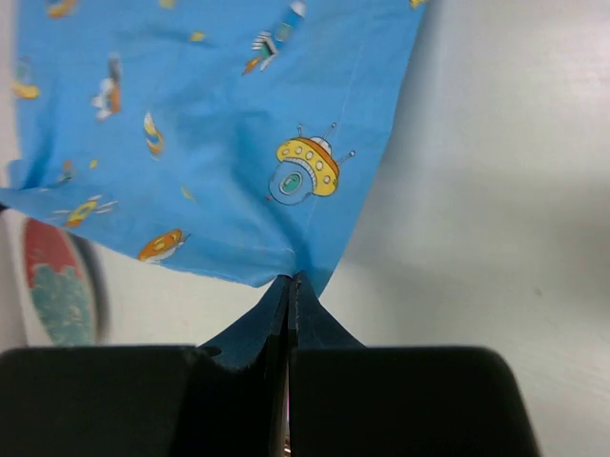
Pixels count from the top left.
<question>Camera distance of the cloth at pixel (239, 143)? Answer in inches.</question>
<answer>8.6 in.</answer>
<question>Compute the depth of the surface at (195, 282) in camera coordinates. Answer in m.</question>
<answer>0.333 m.</answer>
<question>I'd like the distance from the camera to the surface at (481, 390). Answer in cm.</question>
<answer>3.1 cm.</answer>
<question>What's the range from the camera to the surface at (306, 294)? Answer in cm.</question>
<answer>11.6 cm.</answer>
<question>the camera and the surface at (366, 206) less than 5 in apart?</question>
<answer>No.</answer>
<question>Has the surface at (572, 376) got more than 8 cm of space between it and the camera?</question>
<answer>Yes.</answer>
